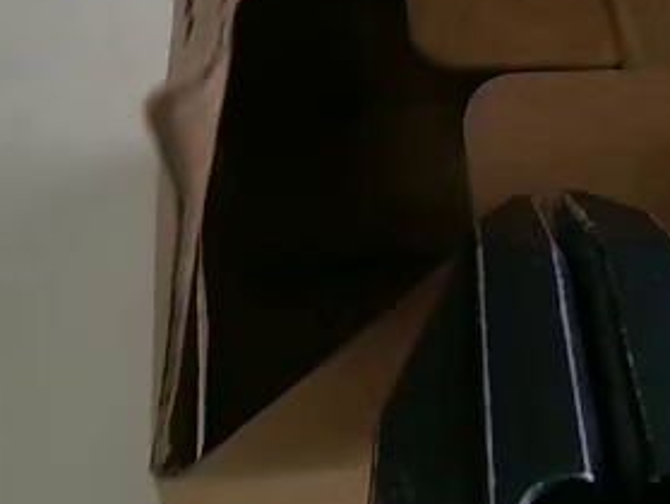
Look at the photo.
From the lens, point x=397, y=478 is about 6.2 cm away.
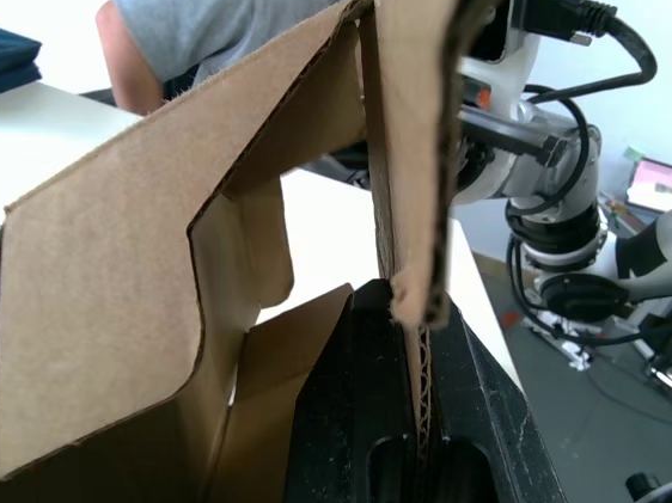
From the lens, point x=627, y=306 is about 36.8 cm away.
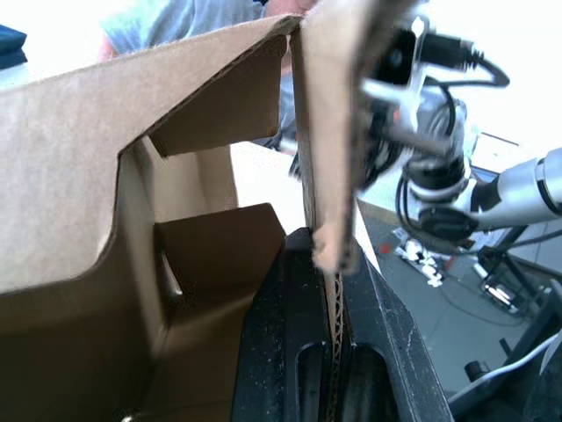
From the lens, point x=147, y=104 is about 5.3 cm away.
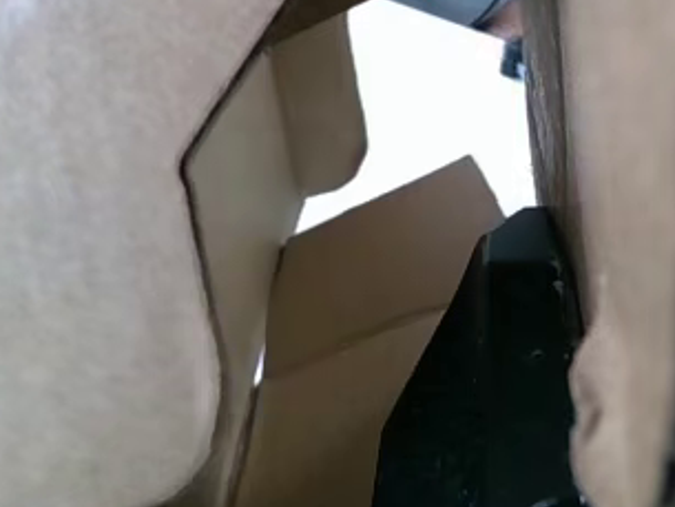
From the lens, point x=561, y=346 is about 6.8 cm away.
